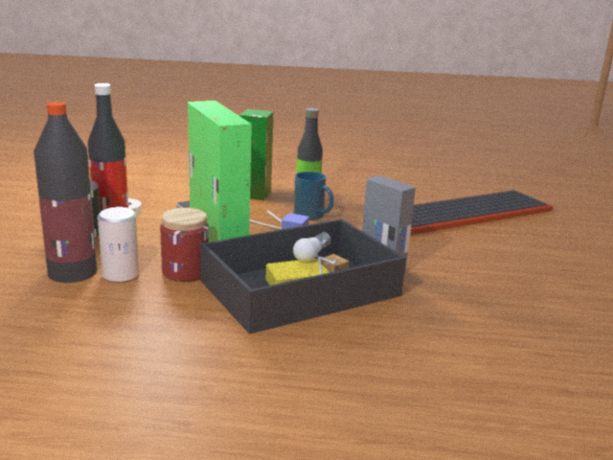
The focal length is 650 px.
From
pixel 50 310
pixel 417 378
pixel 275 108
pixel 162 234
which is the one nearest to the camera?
pixel 417 378

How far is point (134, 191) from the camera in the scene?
1.599 meters

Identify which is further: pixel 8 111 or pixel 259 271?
pixel 8 111

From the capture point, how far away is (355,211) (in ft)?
5.061

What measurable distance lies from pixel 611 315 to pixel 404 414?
0.491 m

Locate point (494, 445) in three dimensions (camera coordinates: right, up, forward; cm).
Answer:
(23.0, -26.3, 80.6)

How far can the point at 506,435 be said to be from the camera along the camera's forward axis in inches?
32.42

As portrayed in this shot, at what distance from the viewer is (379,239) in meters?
1.225

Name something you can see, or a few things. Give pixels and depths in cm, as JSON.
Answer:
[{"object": "jar", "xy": [183, 242], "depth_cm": 112.4}, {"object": "keyboard", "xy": [473, 210], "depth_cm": 153.8}, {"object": "can", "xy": [119, 244], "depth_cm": 111.2}, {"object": "bottle", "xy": [65, 199], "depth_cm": 107.4}]

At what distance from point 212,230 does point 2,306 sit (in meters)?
0.397

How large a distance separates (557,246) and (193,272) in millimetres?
777

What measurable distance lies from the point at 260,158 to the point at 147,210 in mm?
293

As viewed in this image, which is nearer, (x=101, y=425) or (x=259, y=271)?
(x=101, y=425)

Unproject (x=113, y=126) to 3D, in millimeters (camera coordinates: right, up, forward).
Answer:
(-394, 212, 1302)

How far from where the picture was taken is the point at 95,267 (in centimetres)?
116.6

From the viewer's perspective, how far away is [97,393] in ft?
2.784

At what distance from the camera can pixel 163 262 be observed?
1.158m

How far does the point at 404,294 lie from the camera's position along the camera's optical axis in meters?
1.161
